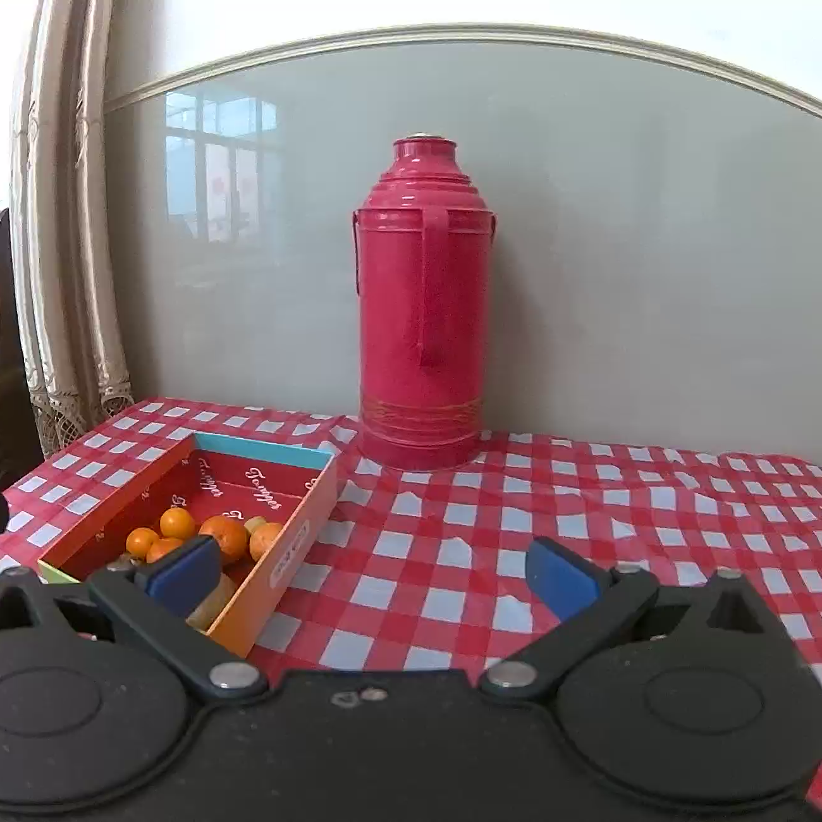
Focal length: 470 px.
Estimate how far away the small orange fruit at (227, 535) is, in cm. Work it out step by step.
Real size ≈ 4.2 cm
Edges: (210, 517), (245, 554)
Apparent size = √((245 - 210)² + (554 - 517)²) = 51 px
Distance = focal length · real size / apparent size = 470 · 4.2 / 51 = 38.7 cm
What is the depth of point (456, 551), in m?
0.40
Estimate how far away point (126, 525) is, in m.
0.39
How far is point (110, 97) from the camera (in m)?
0.60
